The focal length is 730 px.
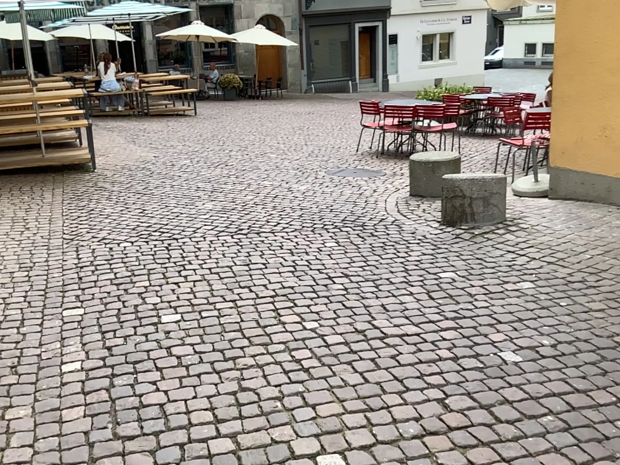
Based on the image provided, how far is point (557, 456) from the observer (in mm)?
2532

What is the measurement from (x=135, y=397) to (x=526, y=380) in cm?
163

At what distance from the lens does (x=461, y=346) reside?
3.45 meters

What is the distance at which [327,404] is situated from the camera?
291 centimetres

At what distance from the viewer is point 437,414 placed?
9.24 feet

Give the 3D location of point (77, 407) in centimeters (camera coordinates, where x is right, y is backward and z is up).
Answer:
(-95, -292, -71)

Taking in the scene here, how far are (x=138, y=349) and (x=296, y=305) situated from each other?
95 cm

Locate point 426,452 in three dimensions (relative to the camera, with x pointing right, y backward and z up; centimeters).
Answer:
(41, -256, -77)

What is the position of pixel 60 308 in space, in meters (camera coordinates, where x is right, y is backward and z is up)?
(-1.40, -4.02, -0.43)

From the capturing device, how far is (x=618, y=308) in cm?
392

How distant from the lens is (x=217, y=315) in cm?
389

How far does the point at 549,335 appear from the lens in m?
3.56

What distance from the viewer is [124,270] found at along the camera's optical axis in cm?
466

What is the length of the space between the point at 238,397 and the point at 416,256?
7.43 ft

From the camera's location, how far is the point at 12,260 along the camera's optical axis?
4.88m
